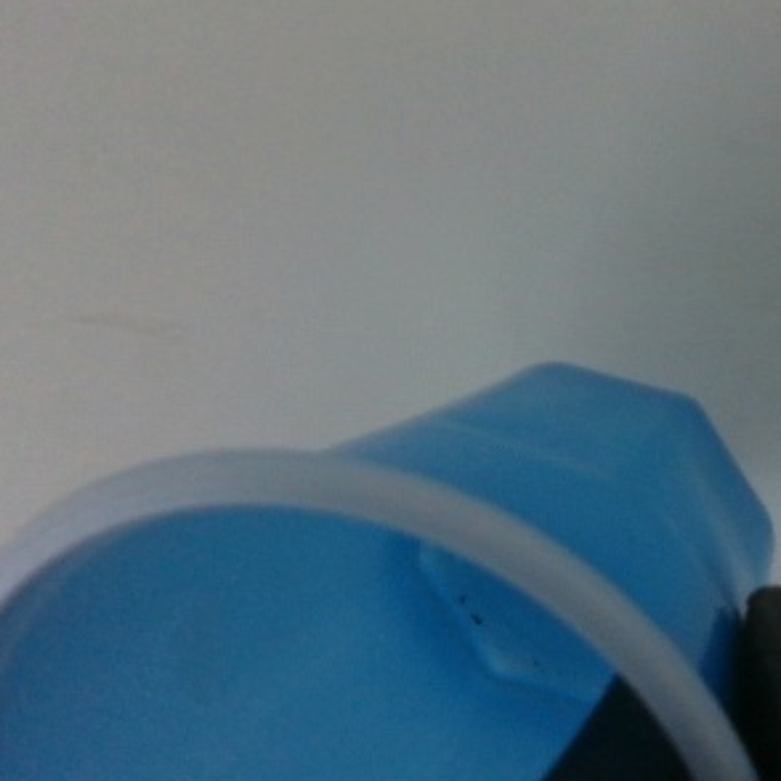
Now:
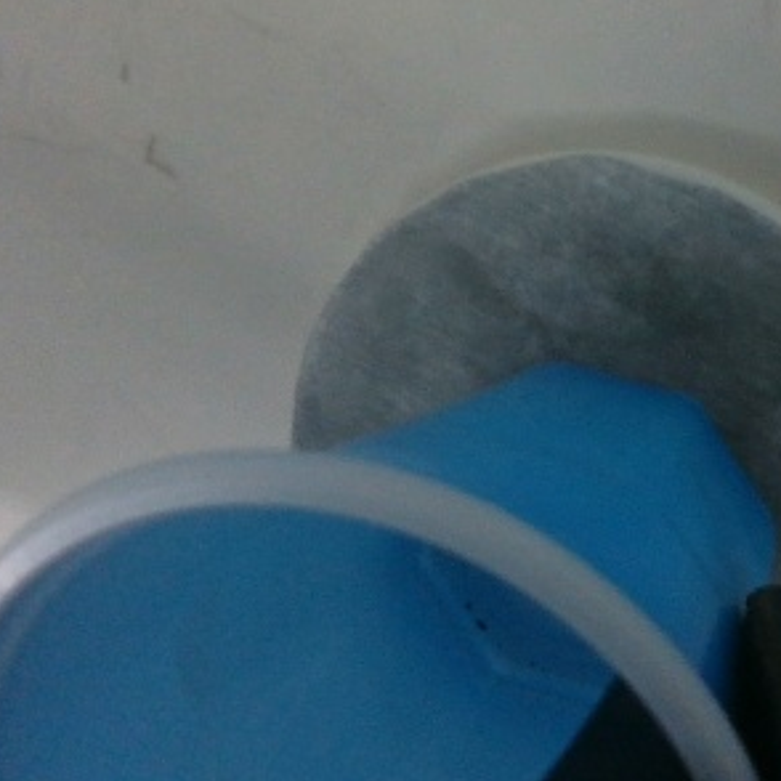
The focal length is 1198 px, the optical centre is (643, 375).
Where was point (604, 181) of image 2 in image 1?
out of view
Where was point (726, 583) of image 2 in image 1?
moved
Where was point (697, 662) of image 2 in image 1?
on the gripper
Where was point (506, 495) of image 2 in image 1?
moved
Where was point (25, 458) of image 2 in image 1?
out of view
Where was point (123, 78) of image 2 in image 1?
out of view
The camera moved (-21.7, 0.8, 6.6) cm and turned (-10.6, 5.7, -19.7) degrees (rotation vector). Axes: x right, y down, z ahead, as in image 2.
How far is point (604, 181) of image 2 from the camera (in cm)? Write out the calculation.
Same point in image 1: out of view, so can't triangulate
Depth ≈ 15.4 cm
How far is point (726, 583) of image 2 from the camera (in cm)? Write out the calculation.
Same point in image 1: it moved, so can't triangulate
Depth ≈ 14.8 cm
